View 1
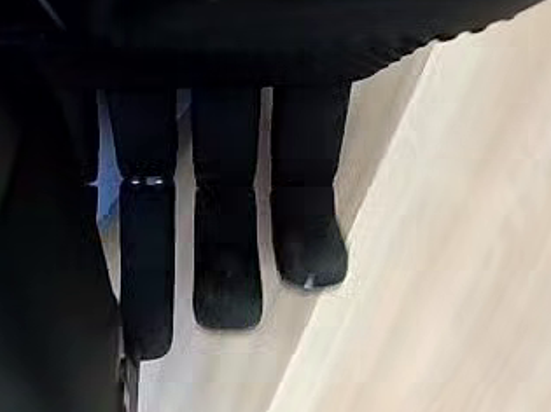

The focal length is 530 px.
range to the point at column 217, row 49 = 2.9 inches
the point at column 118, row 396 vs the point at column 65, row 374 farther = The point at column 118, row 396
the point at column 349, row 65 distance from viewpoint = 3.5 inches
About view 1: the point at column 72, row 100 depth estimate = 3.9 inches
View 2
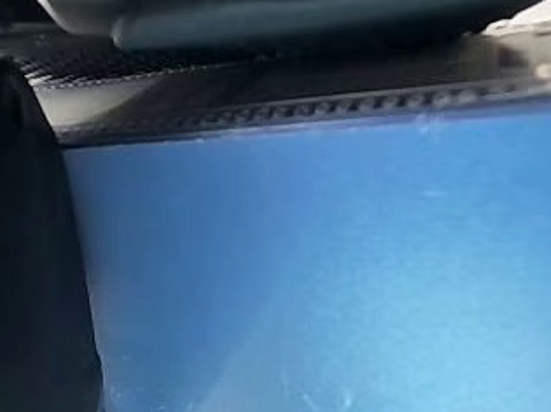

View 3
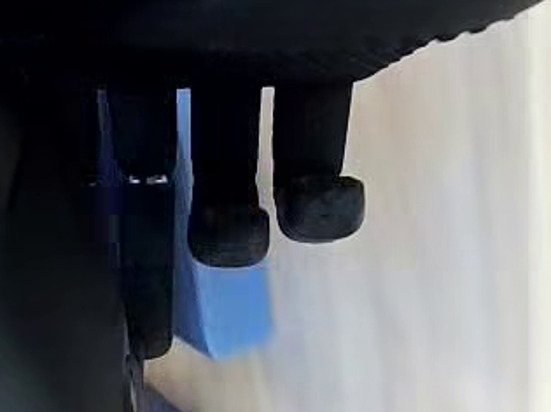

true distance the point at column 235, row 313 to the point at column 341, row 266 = 2.3 inches
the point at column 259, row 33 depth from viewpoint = 2.3 inches
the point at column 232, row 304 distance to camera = 9.1 inches
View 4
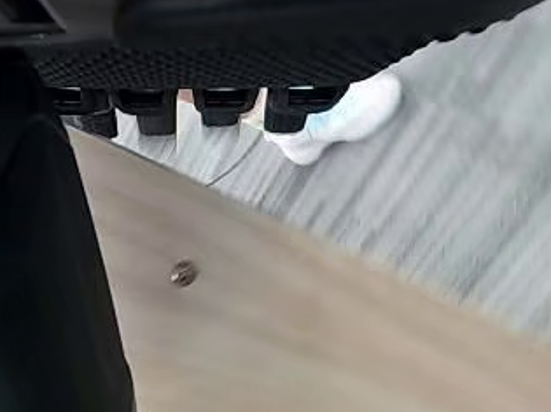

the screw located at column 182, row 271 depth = 7.3 inches
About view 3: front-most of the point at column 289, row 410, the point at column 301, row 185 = The point at column 301, row 185
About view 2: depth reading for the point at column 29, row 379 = 2.4 inches
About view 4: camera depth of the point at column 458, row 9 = 2.5 inches
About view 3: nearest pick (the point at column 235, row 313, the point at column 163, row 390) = The point at column 235, row 313
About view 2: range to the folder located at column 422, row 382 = 2.5 inches
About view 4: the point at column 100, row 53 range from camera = 2.6 inches
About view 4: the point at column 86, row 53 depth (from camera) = 2.6 inches
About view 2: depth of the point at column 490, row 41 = 2.7 inches
